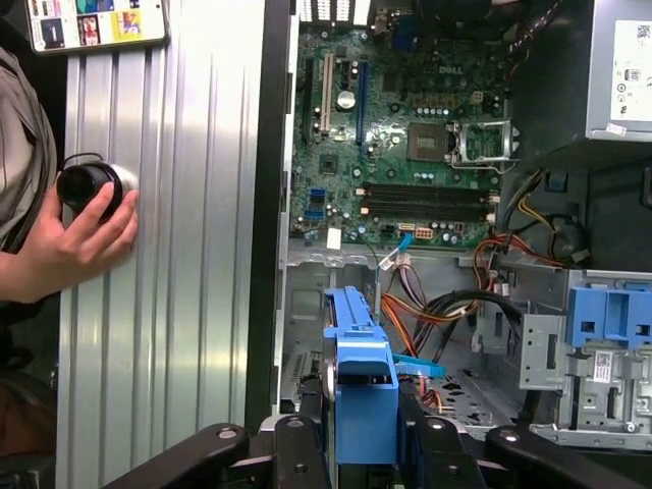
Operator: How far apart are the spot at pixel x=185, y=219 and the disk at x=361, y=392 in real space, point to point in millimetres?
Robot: 402 millimetres
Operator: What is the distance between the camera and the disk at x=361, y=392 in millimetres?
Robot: 131 millimetres
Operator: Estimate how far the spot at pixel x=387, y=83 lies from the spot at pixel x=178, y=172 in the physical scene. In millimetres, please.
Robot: 265 millimetres
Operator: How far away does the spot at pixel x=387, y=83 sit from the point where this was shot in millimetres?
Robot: 453 millimetres
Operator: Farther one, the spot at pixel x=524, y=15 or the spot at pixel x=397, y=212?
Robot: the spot at pixel x=397, y=212
